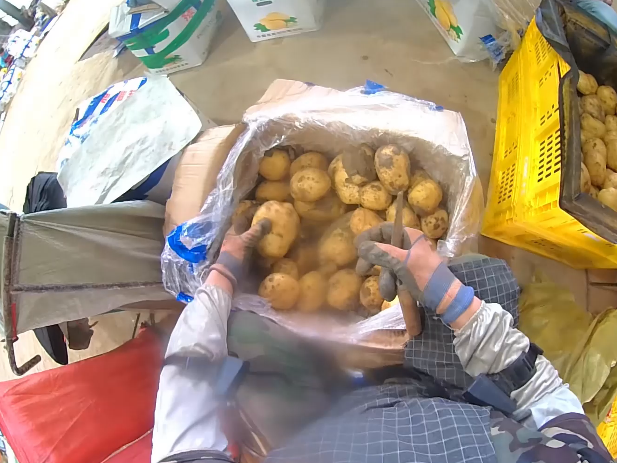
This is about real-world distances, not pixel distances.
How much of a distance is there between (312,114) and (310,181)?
0.134 meters

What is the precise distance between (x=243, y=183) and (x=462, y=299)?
19.39 inches

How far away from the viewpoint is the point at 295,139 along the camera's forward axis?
556 millimetres

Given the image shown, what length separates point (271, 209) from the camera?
520 millimetres

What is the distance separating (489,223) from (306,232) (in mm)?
498

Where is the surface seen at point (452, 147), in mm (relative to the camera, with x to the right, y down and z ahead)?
(245, -148, 436)

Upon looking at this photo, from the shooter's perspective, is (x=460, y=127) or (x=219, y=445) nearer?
(x=219, y=445)

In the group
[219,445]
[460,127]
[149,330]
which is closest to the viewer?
[219,445]

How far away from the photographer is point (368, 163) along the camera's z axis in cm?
49.9

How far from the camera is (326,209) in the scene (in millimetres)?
606

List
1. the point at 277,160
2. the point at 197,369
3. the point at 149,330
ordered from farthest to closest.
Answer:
the point at 149,330 > the point at 277,160 > the point at 197,369

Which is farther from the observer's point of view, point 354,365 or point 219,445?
point 354,365

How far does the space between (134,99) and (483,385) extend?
3.331 ft

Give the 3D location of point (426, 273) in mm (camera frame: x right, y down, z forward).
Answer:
(128, 46, 293)

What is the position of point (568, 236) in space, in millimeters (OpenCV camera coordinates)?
(548, 0, 422)

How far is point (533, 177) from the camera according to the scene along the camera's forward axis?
46.1 centimetres

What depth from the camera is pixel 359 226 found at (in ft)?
1.628

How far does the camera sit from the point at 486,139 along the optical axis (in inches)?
40.71

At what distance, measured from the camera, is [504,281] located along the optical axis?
330 mm

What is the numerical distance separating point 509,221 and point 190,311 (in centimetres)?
66.5

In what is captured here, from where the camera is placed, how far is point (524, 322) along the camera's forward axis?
508 millimetres

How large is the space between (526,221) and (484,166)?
75.7 centimetres

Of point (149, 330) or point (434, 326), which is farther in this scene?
point (149, 330)
